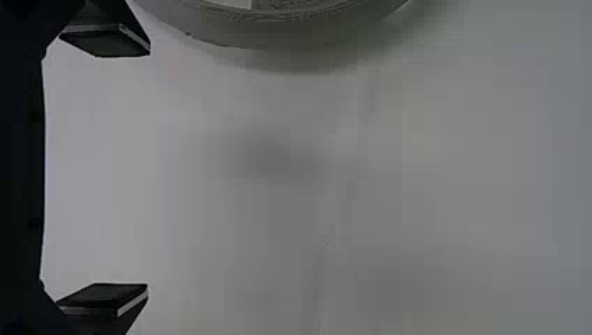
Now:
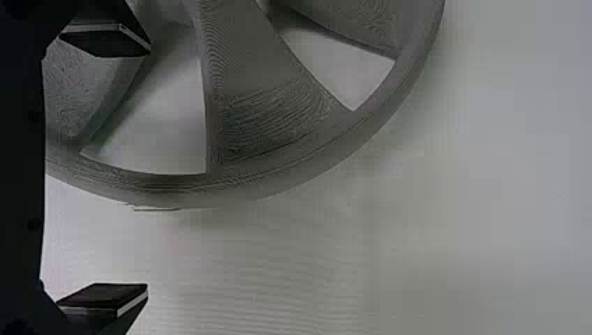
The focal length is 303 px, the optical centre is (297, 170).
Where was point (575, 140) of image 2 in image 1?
[561, 57]
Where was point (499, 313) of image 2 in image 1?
[458, 180]
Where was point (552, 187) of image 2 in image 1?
[528, 93]
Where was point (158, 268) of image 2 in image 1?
[198, 101]
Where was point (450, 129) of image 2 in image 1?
[456, 30]
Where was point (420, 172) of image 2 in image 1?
[423, 61]
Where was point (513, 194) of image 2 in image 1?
[494, 93]
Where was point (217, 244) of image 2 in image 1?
[247, 90]
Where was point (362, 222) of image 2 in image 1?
[366, 93]
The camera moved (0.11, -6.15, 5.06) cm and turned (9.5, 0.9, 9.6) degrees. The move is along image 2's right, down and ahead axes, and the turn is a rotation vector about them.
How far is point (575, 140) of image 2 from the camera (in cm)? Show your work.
In image 1: (561, 57)
Lens distortion: small
With the camera's turn undone = (561, 57) rotated by (-9.5, -0.9, -9.6) degrees = (522, 74)
Shift in y = 74 - 140 = -66 px
Pixels from centre = 74 - 170 = -96 px
Depth = (focal length × move down - pixels from centre × move ahead) / shift = (303 × (-6.15) - (-96) × 5.06) / (-66) = (-1863.45 - (-485.76)) / (-66) = -1377.69 / (-66) = 20.9 cm
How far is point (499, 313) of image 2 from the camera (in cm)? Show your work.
In image 1: (458, 180)
Lens distortion: small
With the camera's turn undone = (458, 180) rotated by (-9.5, -0.9, -9.6) degrees = (457, 203)
Shift in y = 203 - 313 = -110 px
Pixels from centre = 203 - 170 = 33 px
Depth = (focal length × move down - pixels from centre × move ahead) / shift = (303 × (-6.15) - 33 × 5.06) / (-110) = (-1863.45 - 166.98) / (-110) = -2030.43 / (-110) = 18.5 cm
